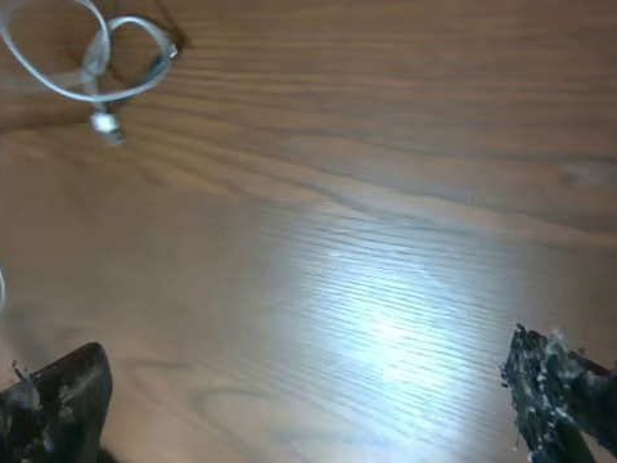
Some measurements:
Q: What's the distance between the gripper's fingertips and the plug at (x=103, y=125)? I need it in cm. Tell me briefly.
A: 33.9 centimetres away.
